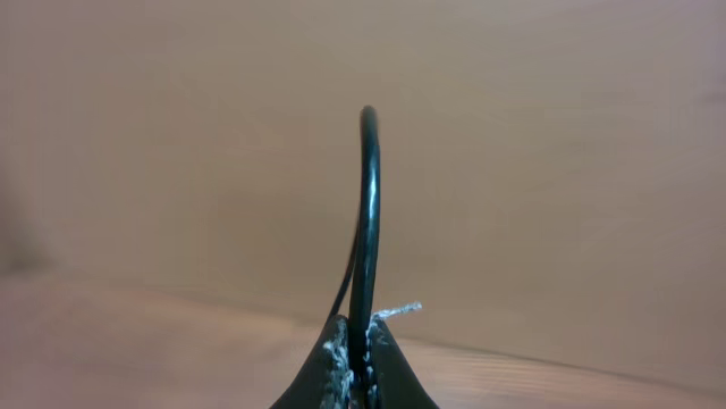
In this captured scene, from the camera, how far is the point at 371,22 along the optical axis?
367mm

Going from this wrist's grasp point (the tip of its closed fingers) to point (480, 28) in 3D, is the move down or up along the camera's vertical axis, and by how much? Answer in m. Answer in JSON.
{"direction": "up", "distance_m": 0.208}

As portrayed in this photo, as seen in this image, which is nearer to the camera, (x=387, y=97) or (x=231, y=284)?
(x=387, y=97)

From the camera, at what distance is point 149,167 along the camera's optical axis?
0.499 m

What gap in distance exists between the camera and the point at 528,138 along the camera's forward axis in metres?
0.427

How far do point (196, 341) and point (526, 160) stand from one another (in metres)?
0.579

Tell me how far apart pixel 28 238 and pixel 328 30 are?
2.035 ft

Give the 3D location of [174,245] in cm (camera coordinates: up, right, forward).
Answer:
(-6.5, -30.4, 58.7)

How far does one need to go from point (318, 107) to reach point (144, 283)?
478 millimetres

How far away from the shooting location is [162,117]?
0.452 m

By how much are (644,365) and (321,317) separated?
0.605m

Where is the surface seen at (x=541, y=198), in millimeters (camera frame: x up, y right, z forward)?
(9, 229, 475)

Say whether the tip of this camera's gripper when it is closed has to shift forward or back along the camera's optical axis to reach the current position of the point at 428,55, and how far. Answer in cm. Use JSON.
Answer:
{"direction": "forward", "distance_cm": 28.6}

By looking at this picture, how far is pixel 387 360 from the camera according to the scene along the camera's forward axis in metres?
0.069

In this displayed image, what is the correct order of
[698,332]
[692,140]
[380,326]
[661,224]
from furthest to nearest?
[698,332] → [661,224] → [692,140] → [380,326]

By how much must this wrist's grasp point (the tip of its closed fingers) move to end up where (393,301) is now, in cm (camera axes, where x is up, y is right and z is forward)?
(-12.8, 4.9, 52.5)

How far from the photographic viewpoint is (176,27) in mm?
386

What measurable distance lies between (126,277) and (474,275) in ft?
1.963

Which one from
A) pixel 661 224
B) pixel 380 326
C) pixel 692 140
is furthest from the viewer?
pixel 661 224

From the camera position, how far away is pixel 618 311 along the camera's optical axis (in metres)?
0.593

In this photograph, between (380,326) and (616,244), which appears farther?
(616,244)

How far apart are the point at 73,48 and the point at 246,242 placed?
1.043 feet

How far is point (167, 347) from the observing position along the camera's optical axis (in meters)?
0.596

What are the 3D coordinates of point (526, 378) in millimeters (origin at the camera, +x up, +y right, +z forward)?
(-315, 296, 666)

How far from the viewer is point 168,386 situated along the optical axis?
21.75 inches

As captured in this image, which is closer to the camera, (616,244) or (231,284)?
(616,244)

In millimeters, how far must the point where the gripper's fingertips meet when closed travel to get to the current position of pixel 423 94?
355
